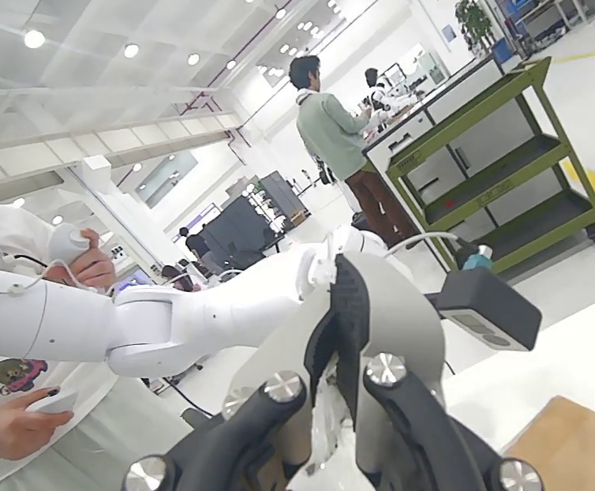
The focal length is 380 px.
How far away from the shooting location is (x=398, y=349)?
0.303 feet

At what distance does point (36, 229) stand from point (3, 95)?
484.9 cm

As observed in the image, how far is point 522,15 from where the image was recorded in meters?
4.625

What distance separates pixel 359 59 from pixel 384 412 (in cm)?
675.9

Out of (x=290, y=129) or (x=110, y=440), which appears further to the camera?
(x=290, y=129)

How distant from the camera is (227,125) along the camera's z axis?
21.232 ft

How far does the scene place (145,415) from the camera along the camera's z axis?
2.287 feet

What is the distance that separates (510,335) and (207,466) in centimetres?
20.8

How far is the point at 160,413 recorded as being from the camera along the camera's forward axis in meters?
0.724

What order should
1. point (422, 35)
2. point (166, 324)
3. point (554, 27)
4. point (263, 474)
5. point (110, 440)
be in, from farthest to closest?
1. point (422, 35)
2. point (554, 27)
3. point (110, 440)
4. point (166, 324)
5. point (263, 474)

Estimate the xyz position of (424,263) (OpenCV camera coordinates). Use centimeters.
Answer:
(79.8, 11.1, 235.2)

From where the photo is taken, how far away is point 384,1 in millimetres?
5882

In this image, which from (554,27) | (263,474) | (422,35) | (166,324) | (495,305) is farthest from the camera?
(422,35)

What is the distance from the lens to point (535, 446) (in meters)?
0.200

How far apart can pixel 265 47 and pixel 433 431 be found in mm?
7068

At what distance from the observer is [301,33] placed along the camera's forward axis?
6260 millimetres

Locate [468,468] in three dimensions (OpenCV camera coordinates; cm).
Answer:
(3.0, 3.9, 5.9)

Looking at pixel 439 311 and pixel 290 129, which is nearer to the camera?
pixel 439 311

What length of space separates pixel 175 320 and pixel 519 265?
1558 mm

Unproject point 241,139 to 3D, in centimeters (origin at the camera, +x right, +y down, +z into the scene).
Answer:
(-90.1, -167.0, 629.6)

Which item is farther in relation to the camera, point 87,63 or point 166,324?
point 87,63

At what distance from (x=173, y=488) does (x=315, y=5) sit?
7229 millimetres

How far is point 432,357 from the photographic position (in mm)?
93
